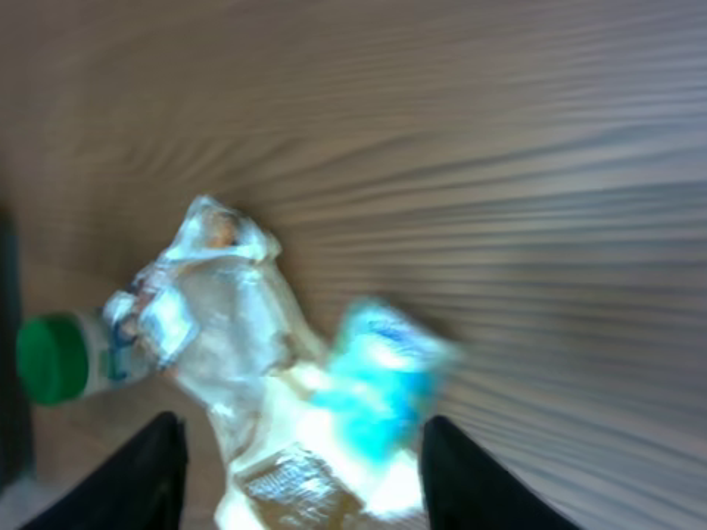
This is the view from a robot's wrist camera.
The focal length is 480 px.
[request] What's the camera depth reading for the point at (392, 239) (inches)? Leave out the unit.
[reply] 10.4
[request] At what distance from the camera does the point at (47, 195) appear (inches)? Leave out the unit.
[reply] 18.5
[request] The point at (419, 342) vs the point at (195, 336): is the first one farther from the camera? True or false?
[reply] false
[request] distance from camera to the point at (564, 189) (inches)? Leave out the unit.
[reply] 8.5
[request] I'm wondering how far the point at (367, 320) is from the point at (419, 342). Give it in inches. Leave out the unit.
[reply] 1.1
